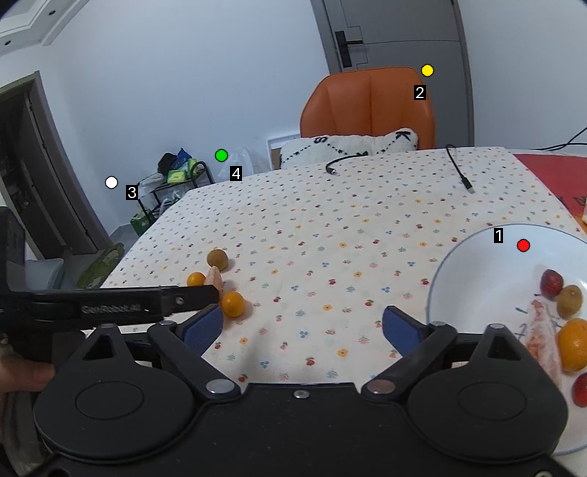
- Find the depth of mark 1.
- 19.3 cm
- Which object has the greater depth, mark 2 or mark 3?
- mark 3
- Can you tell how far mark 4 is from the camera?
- 183.9 cm
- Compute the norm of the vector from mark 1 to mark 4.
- 192.8 cm
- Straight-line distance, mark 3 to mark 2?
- 274.8 cm
